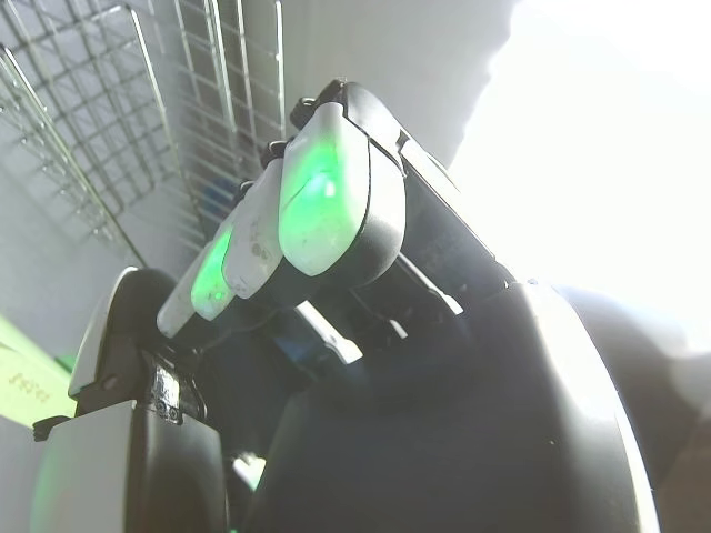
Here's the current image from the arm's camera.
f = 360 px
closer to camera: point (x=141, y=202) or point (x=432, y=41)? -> point (x=432, y=41)
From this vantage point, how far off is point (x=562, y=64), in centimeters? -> 36.0 centimetres
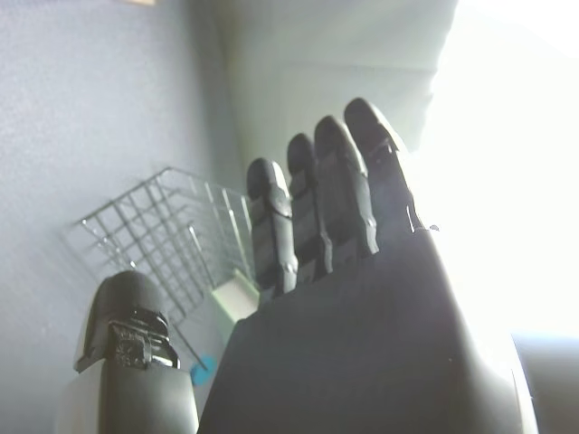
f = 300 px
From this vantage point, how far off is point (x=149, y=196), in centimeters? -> 41.9 centimetres
